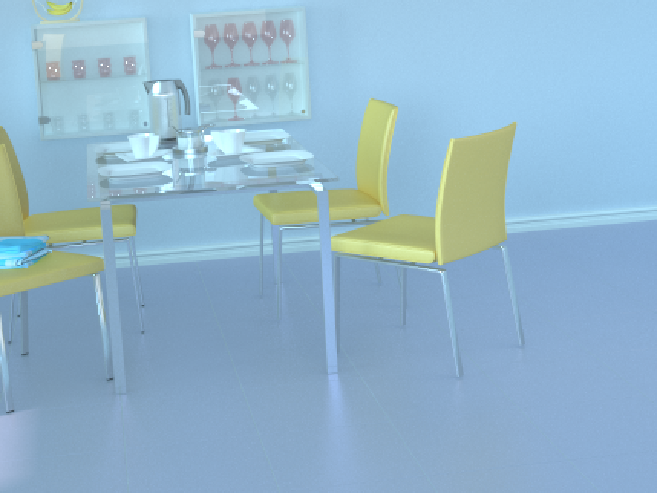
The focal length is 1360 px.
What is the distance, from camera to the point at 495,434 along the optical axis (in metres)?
3.52

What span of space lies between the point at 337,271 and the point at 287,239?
1.53 meters

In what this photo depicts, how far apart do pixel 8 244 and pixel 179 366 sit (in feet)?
2.15

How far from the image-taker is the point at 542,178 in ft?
19.1

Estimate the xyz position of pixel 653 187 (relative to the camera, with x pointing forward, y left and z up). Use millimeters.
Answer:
(5931, -1396, 256)

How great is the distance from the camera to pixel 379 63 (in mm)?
5605

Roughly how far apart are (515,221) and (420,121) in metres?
0.60

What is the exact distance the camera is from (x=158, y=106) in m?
4.83

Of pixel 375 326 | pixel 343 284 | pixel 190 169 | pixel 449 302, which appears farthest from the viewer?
pixel 343 284

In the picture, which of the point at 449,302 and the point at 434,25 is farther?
the point at 434,25

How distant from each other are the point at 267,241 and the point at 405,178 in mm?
637

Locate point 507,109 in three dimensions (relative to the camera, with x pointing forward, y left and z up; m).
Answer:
(5.74, -0.75, 0.58)

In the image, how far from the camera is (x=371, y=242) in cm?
407

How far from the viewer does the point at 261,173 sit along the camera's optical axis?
4091 millimetres

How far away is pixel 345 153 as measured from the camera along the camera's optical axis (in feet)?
18.6

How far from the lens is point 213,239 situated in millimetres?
5640

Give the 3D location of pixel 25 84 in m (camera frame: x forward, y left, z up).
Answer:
(5.37, 1.22, 0.65)

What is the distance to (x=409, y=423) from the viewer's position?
3.63 m

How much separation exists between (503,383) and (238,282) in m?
1.59

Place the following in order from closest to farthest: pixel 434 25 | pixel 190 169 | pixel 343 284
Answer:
pixel 190 169 → pixel 343 284 → pixel 434 25

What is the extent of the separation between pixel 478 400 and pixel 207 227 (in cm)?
212

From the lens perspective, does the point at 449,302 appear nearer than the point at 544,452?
No

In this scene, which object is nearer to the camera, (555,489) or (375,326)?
(555,489)
